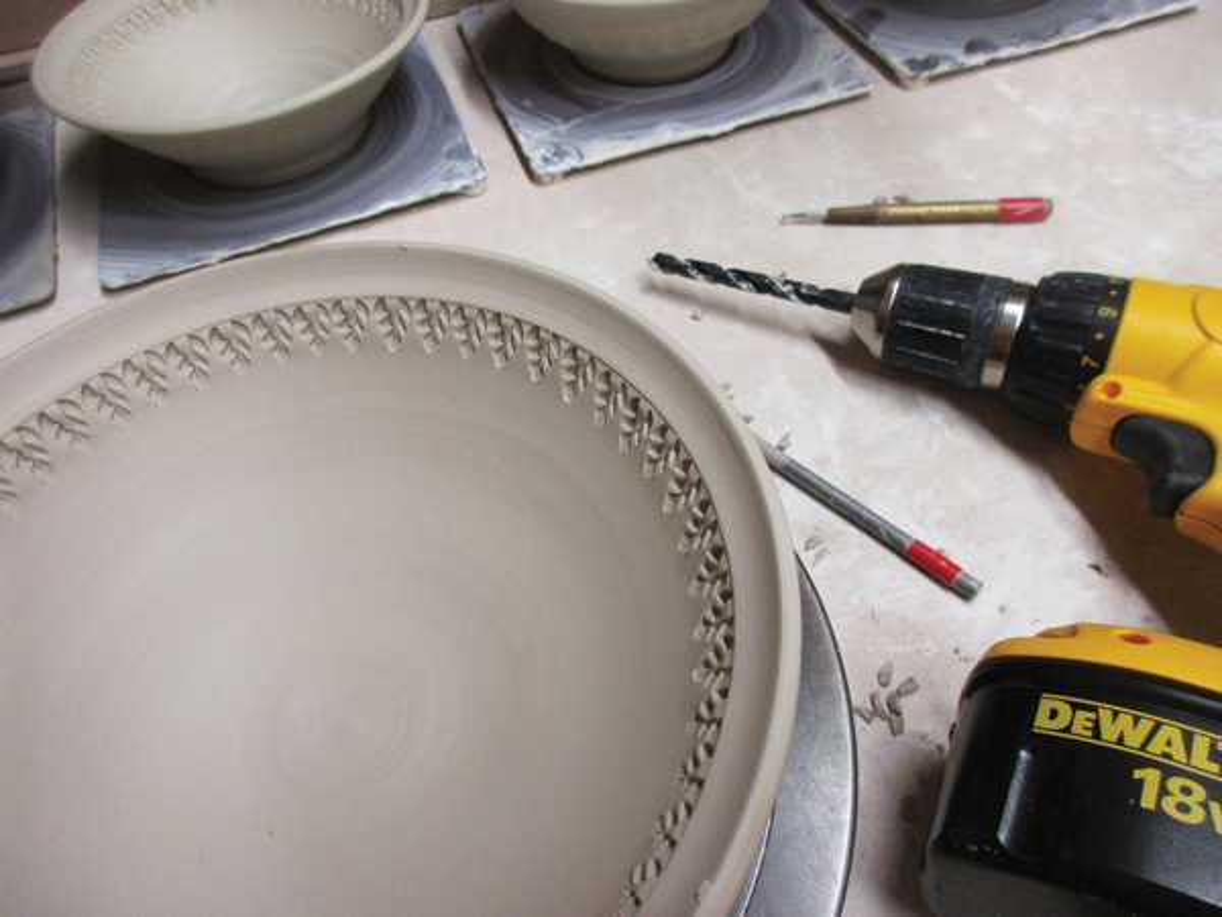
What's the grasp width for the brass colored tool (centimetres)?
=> about 0.8 cm
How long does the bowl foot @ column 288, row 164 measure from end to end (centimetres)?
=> about 7.8 cm
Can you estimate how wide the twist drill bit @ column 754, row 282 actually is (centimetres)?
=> about 0.9 cm
